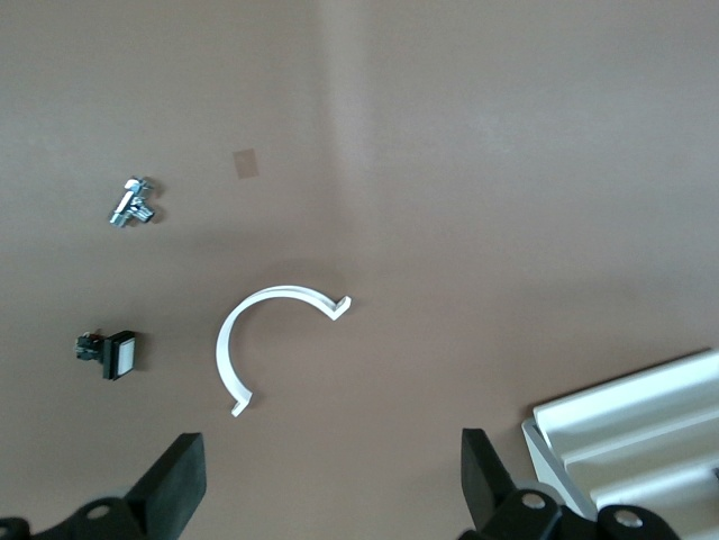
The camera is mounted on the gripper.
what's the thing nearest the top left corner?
a small shiny metal fitting

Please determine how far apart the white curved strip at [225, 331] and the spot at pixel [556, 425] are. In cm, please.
42.4

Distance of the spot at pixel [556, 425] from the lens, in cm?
54.2

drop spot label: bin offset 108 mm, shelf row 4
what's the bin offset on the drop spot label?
108 mm

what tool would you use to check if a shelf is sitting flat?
a spirit level

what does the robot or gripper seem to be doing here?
probably picking up small parts

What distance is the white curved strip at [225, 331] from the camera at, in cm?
51.1

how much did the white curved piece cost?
can't tell from the photo

